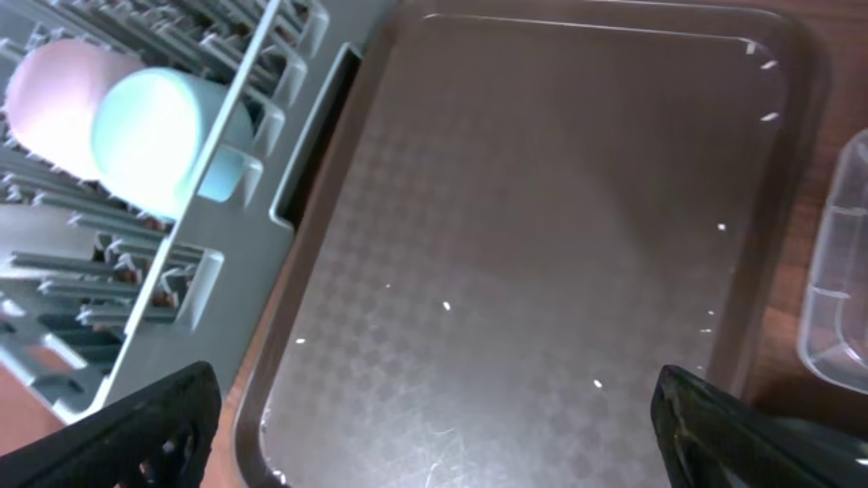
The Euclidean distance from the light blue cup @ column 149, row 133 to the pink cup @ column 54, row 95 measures 0.120m.
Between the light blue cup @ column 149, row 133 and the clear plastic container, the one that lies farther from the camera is the light blue cup.
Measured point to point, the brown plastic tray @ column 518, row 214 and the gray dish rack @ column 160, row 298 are 0.253m apart.
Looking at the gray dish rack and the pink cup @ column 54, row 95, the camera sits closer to the gray dish rack.
